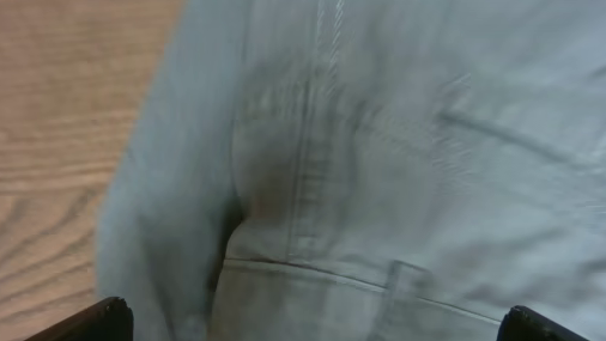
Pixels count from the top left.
**How far away does the point at (22, 213) sit from the point where this was shot, in mm?**
181 millimetres

**Please report the distance between the lens and the point at (31, 111). Give it in mm.**
181 millimetres

**I want to know how far the point at (177, 19) is from the camera. Give it in mm.**
177 millimetres

**What is the distance between the camera and the point at (539, 159), in mm?**
170 millimetres

